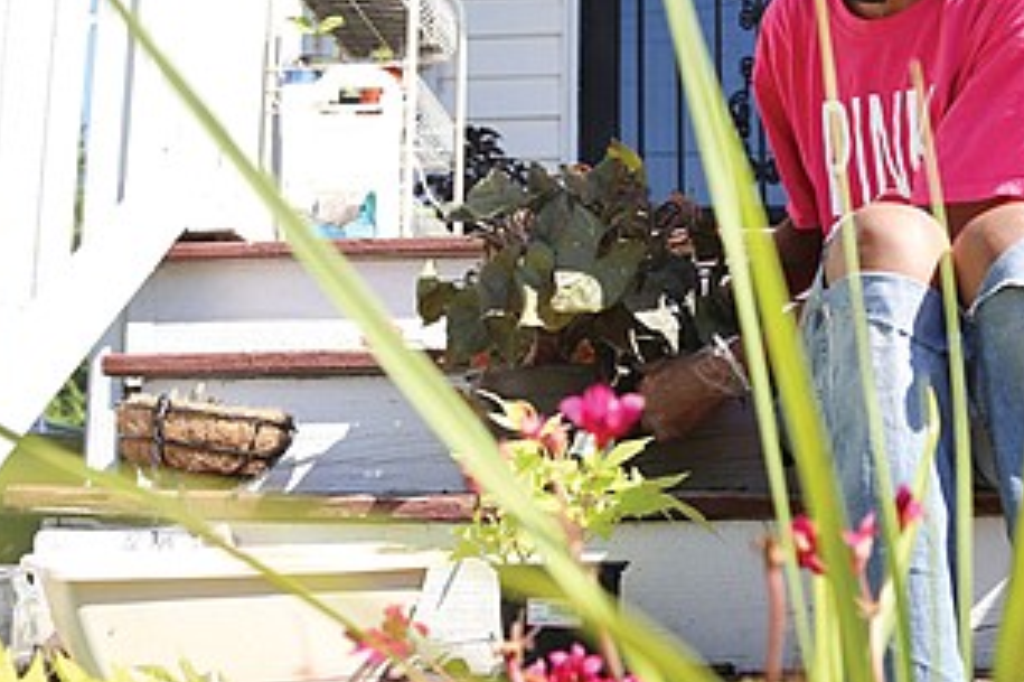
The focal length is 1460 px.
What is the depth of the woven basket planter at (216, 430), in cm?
176.0
